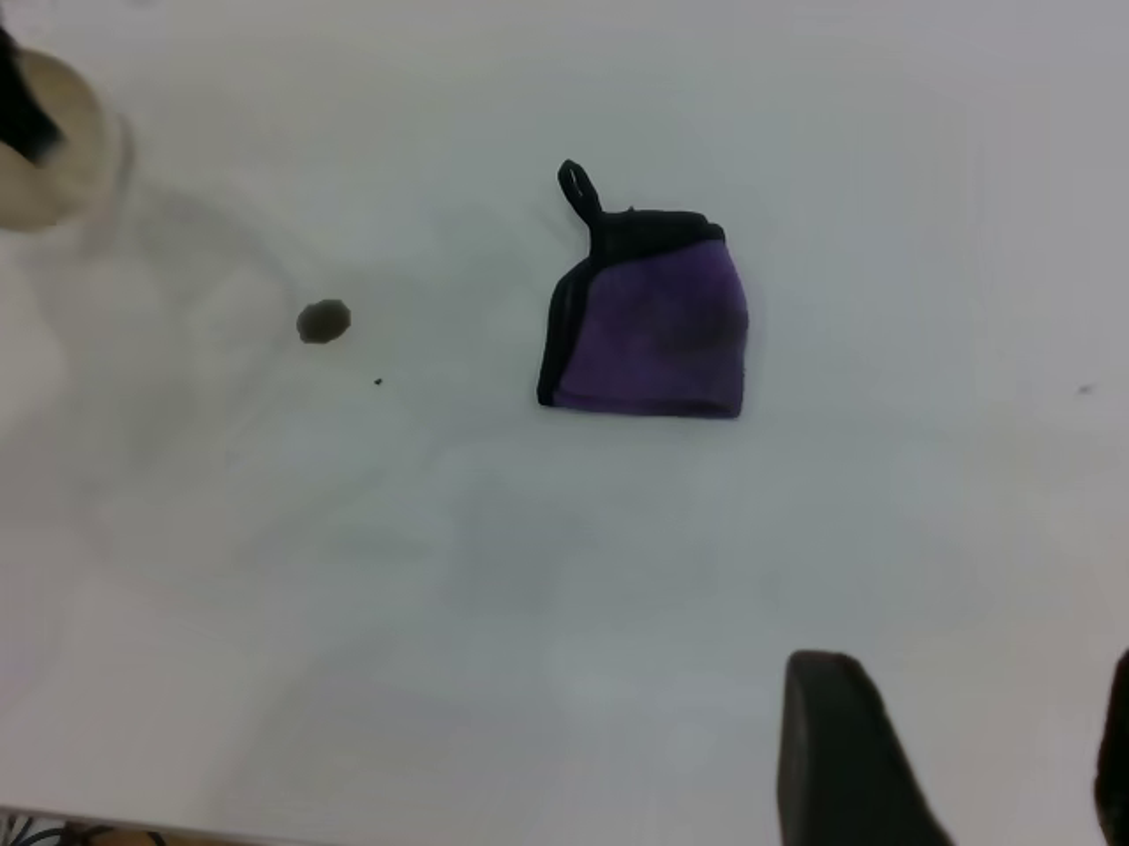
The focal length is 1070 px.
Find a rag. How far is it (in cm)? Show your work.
Position in the image: (655, 326)
Edges: (556, 284), (745, 303)
Span in the image = sqrt((745 - 556)^2 + (303 - 284)^2) = 190 px
Physical span ≈ 10.4 cm
Depth = focal length * physical span / span in the image = 1070 * 10.4 / 190 = 58.6 cm
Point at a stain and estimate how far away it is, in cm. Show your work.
Position in the image: (321, 319)
Edges: (297, 330), (350, 313)
Span in the image = sqrt((350 - 297)^2 + (330 - 313)^2) = 56 px
Physical span ≈ 3.2 cm
Depth = focal length * physical span / span in the image = 1070 * 3.2 / 56 = 61.1 cm
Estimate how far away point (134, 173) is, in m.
0.696
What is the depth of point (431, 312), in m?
0.612
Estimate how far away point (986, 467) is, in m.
0.527
